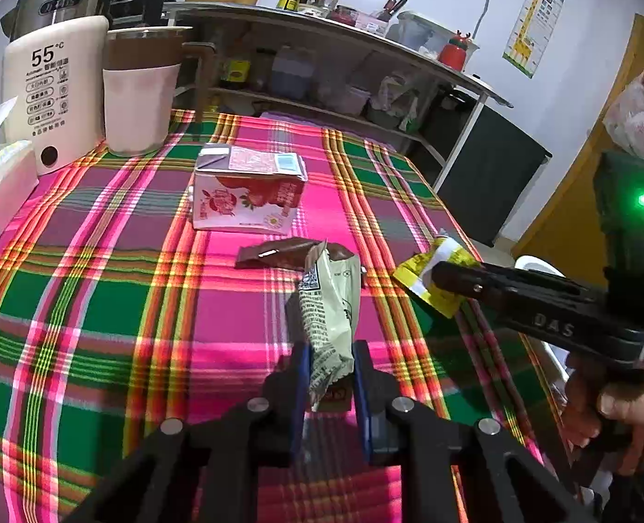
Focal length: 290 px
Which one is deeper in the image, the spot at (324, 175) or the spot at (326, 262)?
The spot at (324, 175) is further away.
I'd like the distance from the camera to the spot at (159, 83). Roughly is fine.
197 mm, roughly.
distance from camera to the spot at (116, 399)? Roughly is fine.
Somewhere near 94 mm.
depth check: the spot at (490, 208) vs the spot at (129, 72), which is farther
The spot at (490, 208), I'd say.
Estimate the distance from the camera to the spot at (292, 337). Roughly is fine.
Depth: 150 mm.
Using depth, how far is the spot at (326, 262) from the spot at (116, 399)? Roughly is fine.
Estimated: 122 mm.
